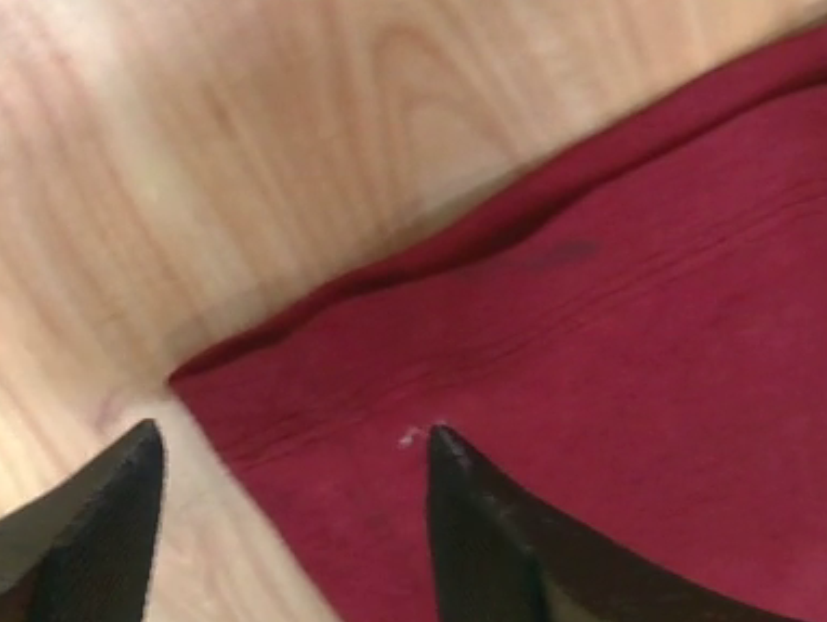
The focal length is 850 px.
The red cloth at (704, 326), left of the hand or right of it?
Looks like right.

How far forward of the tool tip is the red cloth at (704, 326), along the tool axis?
About 2.5 centimetres, forward only.

